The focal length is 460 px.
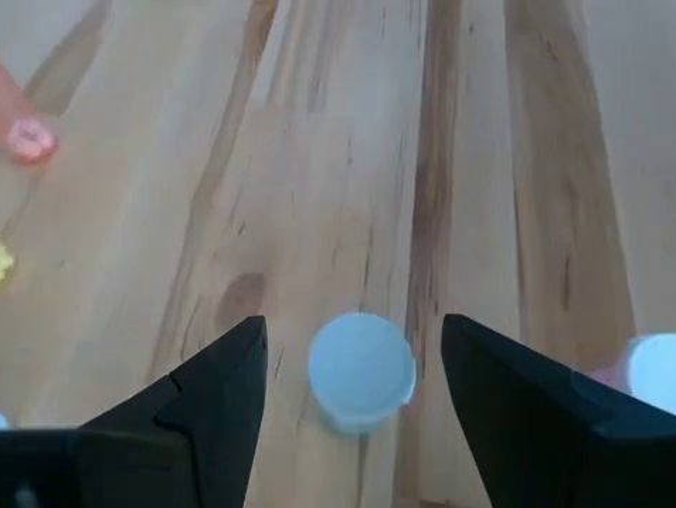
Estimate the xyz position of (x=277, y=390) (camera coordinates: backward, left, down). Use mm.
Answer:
(-170, 23, 51)

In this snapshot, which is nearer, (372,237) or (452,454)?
(452,454)

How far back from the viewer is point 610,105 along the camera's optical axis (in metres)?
0.239

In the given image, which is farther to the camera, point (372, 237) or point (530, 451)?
point (372, 237)

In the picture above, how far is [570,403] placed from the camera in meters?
0.065

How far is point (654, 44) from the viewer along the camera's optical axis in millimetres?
260

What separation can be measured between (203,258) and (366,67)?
13.8cm

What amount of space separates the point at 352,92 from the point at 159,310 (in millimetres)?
146

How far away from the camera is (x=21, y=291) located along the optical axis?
18.5 cm

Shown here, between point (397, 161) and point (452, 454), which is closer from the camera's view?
point (452, 454)

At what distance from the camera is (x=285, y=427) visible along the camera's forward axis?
0.164m

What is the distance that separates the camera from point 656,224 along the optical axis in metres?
0.207

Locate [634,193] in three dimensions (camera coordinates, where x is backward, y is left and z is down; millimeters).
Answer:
(-214, -135, -28)

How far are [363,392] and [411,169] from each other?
0.133 metres

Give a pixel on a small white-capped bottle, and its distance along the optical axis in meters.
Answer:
[360, 371], 0.114 meters

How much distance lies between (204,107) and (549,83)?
0.182 meters

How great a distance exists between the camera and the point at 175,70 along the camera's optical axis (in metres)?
0.248

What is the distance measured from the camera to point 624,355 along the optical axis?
0.118 meters
